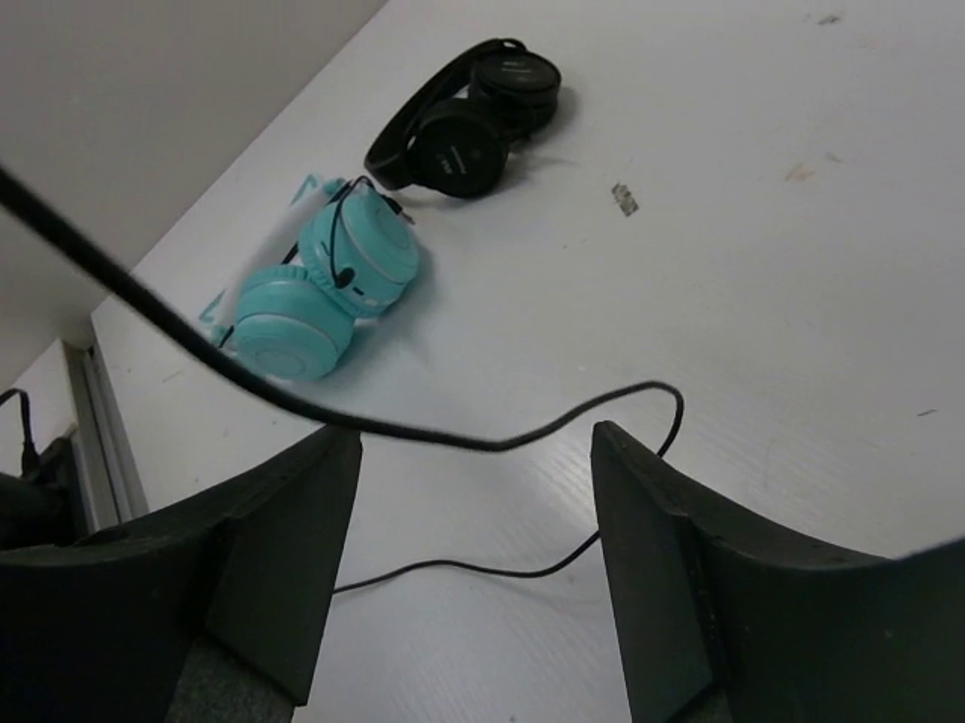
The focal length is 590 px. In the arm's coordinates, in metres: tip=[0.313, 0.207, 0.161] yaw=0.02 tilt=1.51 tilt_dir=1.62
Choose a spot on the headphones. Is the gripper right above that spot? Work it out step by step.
Headphones: at (444, 143)
Where the gripper would land: (641, 580)
Gap right in the picture: about -0.079 m
Gap up in the picture: about 0.291 m
Picture right, in the arm's axes = (cos(yaw), sin(yaw)) = (cos(0.02), sin(0.02)) = (1.000, 0.020)
Picture up, in the arm's axes = (-sin(yaw), cos(yaw)) = (-0.020, 1.000)
Move = gap right * picture right + gap up * picture up = -0.079 * (1.000, 0.020) + 0.291 * (-0.020, 1.000) = (-0.085, 0.289) m
Goal = tip + move = (0.313, 0.207) + (-0.085, 0.289) = (0.228, 0.496) m
Length of the move = sqrt((-0.085)^2 + 0.289^2) = 0.301 m
Lined up (within 0.02 m)? 0.301 >= 0.02, so no
